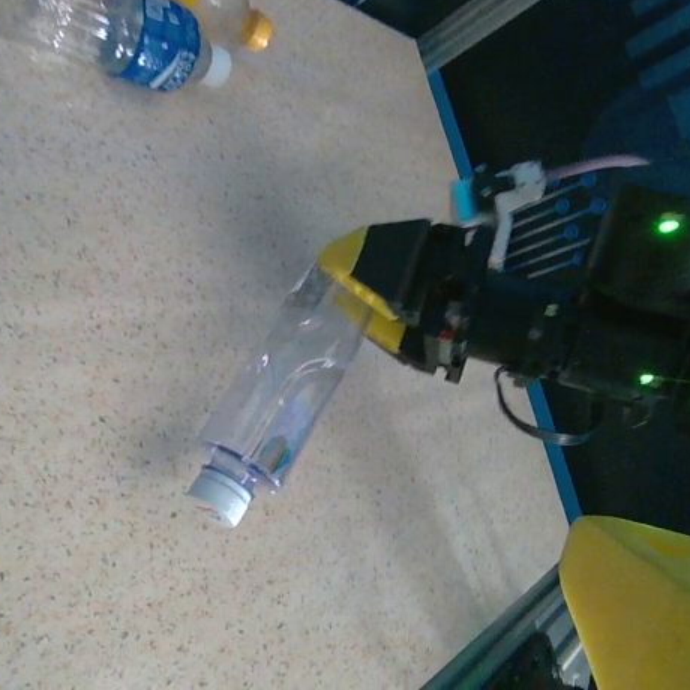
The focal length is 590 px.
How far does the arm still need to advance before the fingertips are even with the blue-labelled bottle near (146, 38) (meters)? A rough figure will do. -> 0.36 meters
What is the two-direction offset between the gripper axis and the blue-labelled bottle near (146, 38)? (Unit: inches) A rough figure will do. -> left 3 inches, then up 3 inches
